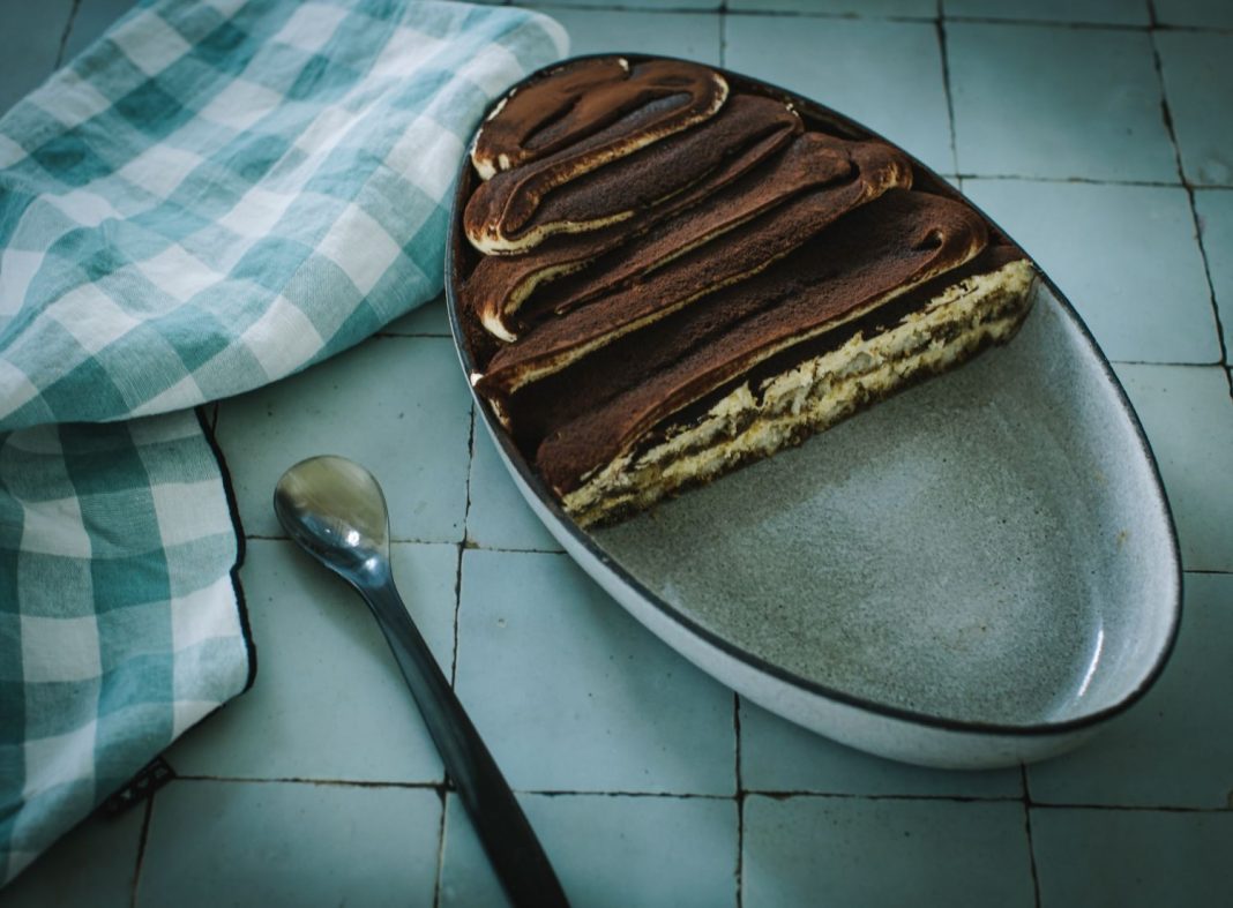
<question>what is distance of the metal spoon to the camera
In cm, please.</question>
<answer>It's 58 cm away.</answer>
<question>What's the distance to the tiramisu slice from the camera position? In cm, please.</question>
<answer>Somewhere near 57 cm.</answer>
<question>What's the depth of the oval ceramic dish in this frame? In cm, please.</question>
<answer>That's 58 cm.</answer>
<question>Tell me the distance from the viewpoint to point (703,289). In cm, please.</question>
<answer>It's roughly 57 cm from the lens.</answer>
<question>I'm checking: point (851,277) further than 20 cm from the camera?</question>
<answer>yes</answer>
<question>Tell me how far into the scene point (1097,485) sits, measured from the camera. In cm, please.</question>
<answer>58 cm.</answer>
